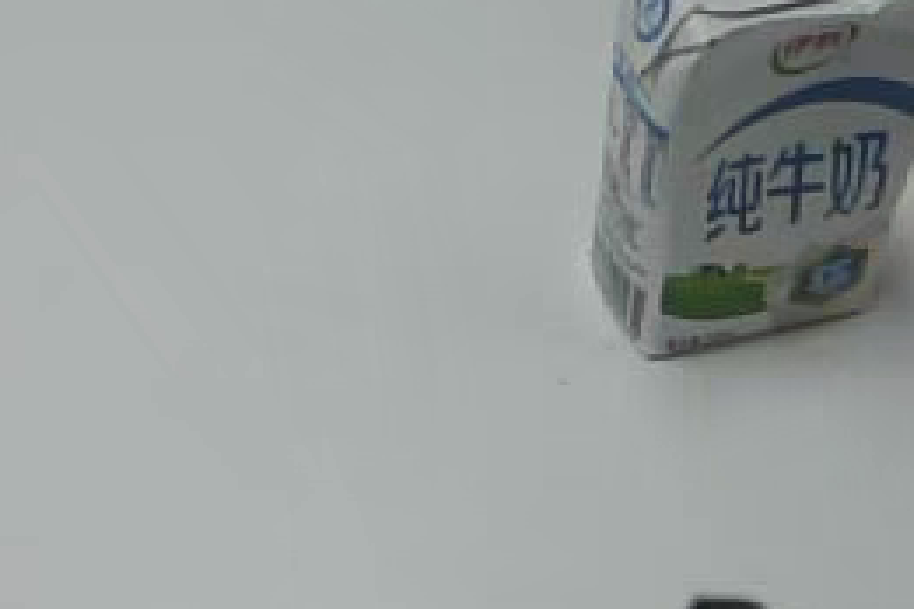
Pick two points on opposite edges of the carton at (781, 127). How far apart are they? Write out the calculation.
True size ≈ 7.8 cm
Edge pixels: (613, 67), (909, 174)
Size in the image = √((909 − 613)² + (174 − 67)²) = 315 px
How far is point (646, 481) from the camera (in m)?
0.424
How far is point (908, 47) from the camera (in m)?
0.390
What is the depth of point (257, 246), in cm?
47.9
